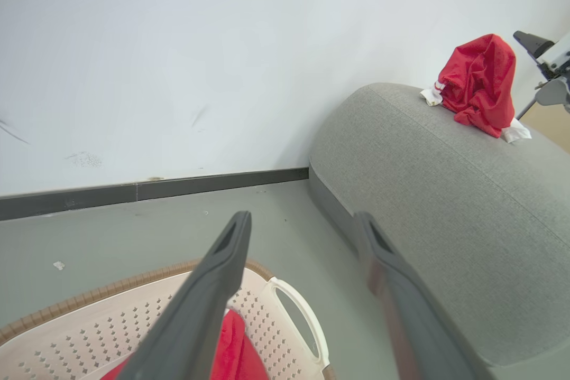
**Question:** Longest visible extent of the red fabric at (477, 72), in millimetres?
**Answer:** It measures roughly 144mm.

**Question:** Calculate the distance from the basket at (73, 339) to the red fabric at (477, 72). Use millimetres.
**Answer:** About 635mm apart.

